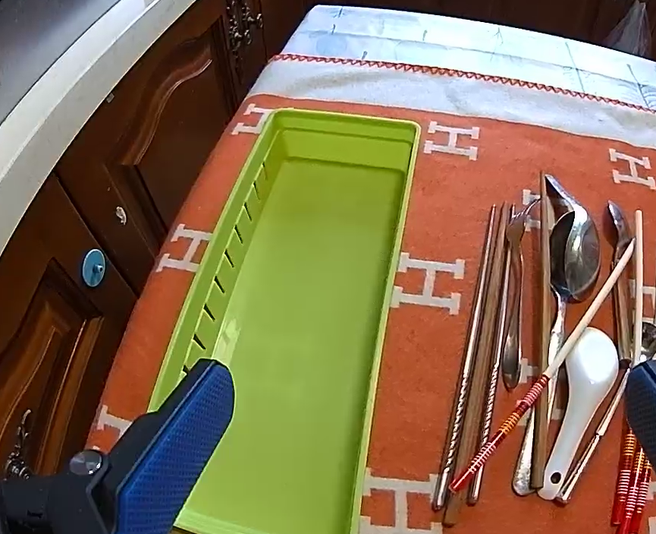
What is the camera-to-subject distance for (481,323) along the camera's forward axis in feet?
0.95

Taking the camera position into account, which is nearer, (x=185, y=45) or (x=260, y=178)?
(x=260, y=178)

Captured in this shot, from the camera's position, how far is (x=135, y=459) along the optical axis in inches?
3.07

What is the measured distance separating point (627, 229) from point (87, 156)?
0.48 metres

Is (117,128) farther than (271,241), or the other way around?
(117,128)

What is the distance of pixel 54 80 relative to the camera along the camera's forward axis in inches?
13.08

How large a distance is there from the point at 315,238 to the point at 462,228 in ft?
0.36

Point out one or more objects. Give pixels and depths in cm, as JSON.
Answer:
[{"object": "long lime-green plastic organizer tray", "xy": [306, 311], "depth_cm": 30.7}]

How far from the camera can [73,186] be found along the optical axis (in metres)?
0.38

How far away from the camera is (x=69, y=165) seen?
0.37m

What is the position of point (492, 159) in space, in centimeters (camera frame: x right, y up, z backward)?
(13.9, 9.2, -37.4)

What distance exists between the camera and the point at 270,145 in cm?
35.5

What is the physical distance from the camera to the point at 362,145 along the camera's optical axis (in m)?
0.36

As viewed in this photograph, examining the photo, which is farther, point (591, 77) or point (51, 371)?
point (591, 77)

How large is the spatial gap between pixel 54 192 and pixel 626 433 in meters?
0.47

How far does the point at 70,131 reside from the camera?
1.094ft

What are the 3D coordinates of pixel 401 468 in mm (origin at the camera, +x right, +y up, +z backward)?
(38, -115, -248)

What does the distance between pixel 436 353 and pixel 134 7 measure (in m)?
0.43
